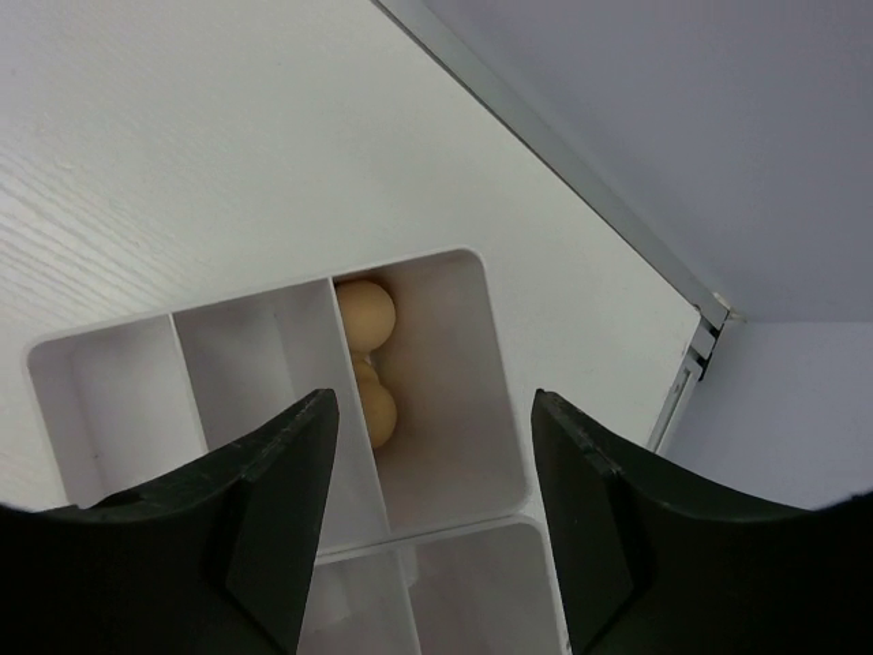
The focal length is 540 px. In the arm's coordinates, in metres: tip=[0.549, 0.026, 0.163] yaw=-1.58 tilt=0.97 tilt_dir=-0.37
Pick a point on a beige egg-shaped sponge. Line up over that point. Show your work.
Beige egg-shaped sponge: pixel (379, 410)
Going straight down, the gripper lands at: (304, 372)
Offset right in the picture ≈ 0.022 m
Offset up in the picture ≈ -0.015 m
Picture right, in the arm's axes = (cos(yaw), sin(yaw)) = (cos(-1.58), sin(-1.58)) = (-0.009, -1.000)
Picture up, in the arm's axes = (-sin(yaw), cos(yaw)) = (1.000, -0.009)
Move = offset right × picture right + offset up × picture up = 0.022 × (-0.009, -1.000) + (-0.015) × (1.000, -0.009) = (-0.015, -0.022) m
Goal = tip + move = (0.549, 0.026) + (-0.015, -0.022) = (0.534, 0.004) m
Distance to move = √((-0.015)² + (-0.022)²) = 0.027 m
Lined up before the move (within 0.02 m)? 0.027 ≥ 0.02, so no
